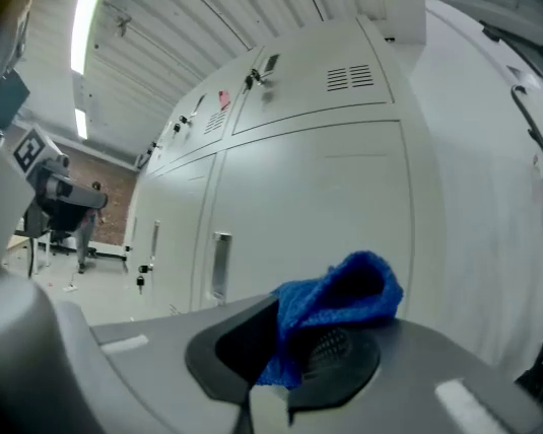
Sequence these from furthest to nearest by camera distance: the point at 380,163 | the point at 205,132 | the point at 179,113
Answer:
the point at 179,113 → the point at 205,132 → the point at 380,163

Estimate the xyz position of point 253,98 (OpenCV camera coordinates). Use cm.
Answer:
(-4.1, -23.7, 26.6)

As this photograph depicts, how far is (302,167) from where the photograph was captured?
0.172 meters

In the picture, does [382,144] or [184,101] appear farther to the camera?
[184,101]

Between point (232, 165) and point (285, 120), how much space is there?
0.108 metres

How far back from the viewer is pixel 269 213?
0.603 feet

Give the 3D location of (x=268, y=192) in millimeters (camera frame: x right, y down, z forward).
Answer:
(-4, -31, 191)

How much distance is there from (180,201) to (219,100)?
283 mm

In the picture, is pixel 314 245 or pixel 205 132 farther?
pixel 205 132

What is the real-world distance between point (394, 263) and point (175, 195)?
1.387ft

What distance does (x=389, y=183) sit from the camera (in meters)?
0.119

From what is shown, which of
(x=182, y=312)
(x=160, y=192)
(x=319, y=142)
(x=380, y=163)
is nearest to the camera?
(x=380, y=163)

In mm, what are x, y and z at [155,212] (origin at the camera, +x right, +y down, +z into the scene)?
(-340, -15, 399)

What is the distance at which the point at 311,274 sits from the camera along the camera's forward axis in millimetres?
142

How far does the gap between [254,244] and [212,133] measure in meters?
0.278

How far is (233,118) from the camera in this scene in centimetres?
28.2

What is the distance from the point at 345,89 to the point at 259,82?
0.204 meters

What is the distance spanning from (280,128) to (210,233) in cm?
19.2

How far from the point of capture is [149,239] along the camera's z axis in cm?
39.3

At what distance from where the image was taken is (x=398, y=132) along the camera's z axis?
12.0cm

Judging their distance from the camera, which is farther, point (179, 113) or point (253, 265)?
point (179, 113)

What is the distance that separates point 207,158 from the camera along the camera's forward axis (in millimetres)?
293

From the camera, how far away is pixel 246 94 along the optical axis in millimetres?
286
